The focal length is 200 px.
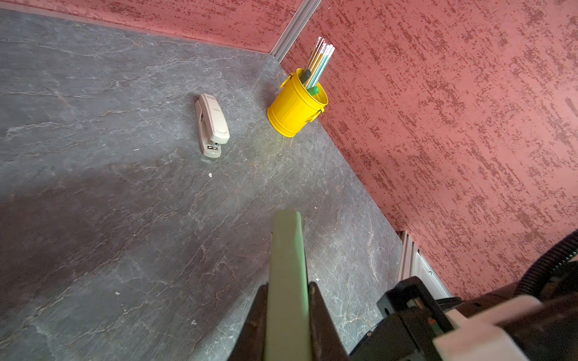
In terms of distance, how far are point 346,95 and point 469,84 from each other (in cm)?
30.2

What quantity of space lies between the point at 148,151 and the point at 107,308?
0.569 feet

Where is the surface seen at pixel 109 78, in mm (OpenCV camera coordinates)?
(-254, -134, 289)

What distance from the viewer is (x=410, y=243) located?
67.1 centimetres

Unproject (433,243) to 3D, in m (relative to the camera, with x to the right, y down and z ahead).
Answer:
(0.475, 0.196, 0.659)

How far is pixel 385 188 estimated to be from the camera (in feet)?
2.247

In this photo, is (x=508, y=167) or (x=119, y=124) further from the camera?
(x=508, y=167)

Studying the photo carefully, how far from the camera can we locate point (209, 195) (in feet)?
0.994

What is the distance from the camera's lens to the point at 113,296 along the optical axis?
0.193 m

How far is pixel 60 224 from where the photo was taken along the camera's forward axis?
193 millimetres

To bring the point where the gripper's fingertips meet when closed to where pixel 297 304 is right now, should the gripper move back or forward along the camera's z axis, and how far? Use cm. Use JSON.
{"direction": "back", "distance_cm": 1.8}

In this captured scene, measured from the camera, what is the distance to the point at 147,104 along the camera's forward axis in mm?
307

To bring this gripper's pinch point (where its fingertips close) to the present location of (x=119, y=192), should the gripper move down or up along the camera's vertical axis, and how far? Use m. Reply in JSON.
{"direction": "up", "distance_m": 0.036}

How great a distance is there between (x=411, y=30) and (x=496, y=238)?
58.1cm

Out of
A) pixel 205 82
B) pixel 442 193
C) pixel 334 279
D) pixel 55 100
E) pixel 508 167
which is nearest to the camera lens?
pixel 55 100

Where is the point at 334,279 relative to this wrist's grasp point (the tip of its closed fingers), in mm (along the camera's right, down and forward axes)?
(90, 127, 289)

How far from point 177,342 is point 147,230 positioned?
0.379ft

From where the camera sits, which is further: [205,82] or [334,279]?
[205,82]

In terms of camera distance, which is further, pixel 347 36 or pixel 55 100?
pixel 347 36

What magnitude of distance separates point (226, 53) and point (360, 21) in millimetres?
389

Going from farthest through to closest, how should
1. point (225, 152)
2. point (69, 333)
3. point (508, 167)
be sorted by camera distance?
point (508, 167), point (225, 152), point (69, 333)

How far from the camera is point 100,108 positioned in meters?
0.263

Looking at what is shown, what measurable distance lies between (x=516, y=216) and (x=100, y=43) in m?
0.953

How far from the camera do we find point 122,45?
32.9cm

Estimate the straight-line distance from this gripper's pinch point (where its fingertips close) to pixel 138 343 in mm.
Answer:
191

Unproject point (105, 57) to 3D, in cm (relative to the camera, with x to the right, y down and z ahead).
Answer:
(-26.8, -16.9, 30.0)

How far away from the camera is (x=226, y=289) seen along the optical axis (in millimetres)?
258
